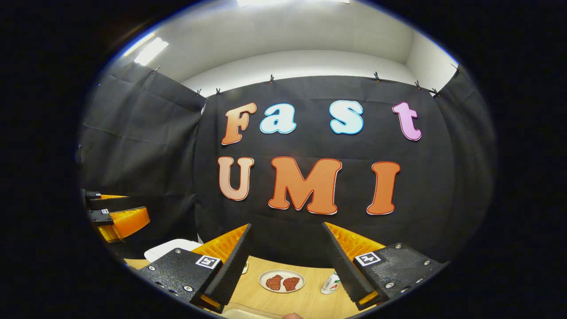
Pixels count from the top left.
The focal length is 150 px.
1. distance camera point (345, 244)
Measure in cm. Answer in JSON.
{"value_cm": 9.3}
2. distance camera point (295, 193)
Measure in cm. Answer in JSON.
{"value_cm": 70.2}
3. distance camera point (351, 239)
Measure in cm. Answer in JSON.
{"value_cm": 9.7}
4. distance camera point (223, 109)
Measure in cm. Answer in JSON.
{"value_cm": 98.1}
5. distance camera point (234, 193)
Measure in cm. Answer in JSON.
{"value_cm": 81.6}
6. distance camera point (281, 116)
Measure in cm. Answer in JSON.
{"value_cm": 81.0}
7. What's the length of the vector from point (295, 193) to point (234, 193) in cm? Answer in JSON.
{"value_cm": 38.4}
